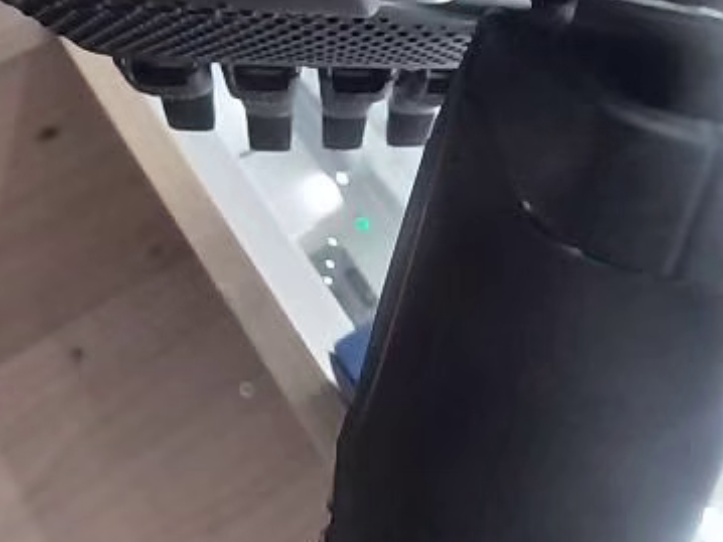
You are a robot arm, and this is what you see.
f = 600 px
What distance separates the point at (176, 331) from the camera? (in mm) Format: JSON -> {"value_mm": 434}
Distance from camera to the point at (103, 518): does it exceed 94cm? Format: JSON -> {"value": false}
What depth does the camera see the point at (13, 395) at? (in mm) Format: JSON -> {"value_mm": 421}
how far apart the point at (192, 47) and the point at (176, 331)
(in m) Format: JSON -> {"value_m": 0.372}
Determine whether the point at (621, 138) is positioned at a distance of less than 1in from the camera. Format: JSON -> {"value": false}
